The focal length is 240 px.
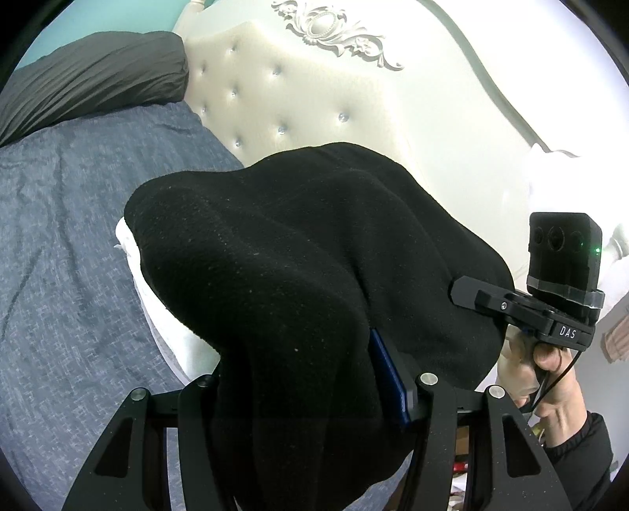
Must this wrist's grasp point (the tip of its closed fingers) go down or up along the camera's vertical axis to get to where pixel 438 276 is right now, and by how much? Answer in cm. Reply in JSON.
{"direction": "up", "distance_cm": 3.0}

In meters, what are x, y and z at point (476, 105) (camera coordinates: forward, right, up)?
(0.249, 0.248, 0.253)

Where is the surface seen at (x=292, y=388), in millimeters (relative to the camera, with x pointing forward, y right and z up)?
(65, -7, -35)

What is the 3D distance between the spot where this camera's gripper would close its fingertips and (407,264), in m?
0.065

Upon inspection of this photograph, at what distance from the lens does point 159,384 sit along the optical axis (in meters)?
0.224

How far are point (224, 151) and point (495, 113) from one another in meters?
0.572

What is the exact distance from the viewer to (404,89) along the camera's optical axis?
301 millimetres

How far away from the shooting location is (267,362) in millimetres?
66

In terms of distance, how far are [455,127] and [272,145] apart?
0.357 metres

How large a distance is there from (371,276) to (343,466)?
0.094 meters

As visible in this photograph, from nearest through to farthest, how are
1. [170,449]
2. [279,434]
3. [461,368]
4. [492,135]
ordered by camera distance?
[279,434] → [461,368] → [170,449] → [492,135]

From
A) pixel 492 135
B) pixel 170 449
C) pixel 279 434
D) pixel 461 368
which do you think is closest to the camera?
pixel 279 434

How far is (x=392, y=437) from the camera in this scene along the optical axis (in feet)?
0.252

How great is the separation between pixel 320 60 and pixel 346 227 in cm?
42.2

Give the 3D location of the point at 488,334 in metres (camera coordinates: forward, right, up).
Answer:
(0.134, 0.121, -0.046)

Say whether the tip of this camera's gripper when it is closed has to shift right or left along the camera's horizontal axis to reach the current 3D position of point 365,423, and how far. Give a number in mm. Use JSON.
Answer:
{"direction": "right", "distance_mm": 19}

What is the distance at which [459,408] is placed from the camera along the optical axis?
64 millimetres

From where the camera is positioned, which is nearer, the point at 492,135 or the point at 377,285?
the point at 377,285

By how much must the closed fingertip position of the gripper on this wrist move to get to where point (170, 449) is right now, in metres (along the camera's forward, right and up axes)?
(0.052, -0.167, -0.173)

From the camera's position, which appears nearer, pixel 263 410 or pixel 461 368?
pixel 263 410

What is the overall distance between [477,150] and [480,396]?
370 mm

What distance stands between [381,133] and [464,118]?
145 millimetres

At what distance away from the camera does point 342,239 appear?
0.130 metres

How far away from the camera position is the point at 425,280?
0.437ft

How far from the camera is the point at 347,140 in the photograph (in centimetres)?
38.1

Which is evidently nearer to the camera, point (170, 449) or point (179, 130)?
point (170, 449)

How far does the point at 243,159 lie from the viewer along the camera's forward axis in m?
0.514
